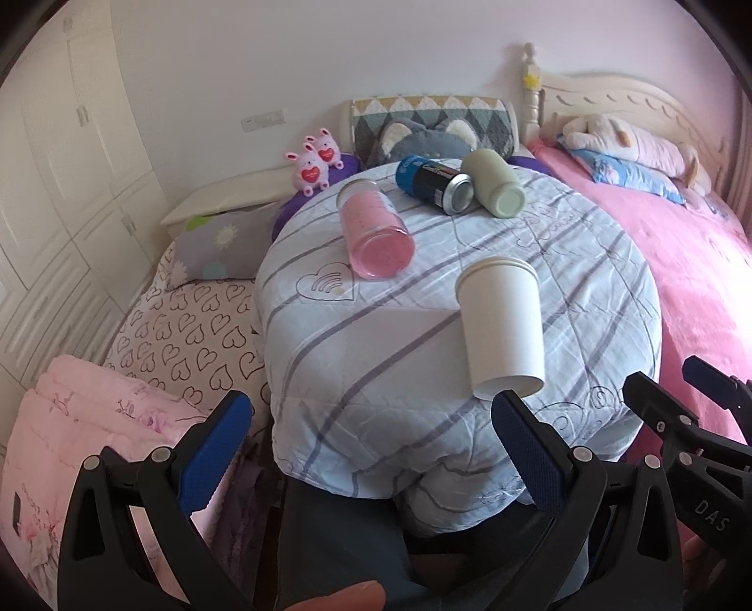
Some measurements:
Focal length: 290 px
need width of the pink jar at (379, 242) 6.1 cm
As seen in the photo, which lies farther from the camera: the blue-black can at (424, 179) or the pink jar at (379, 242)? the blue-black can
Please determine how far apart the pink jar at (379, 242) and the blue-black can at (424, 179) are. 16.8 cm
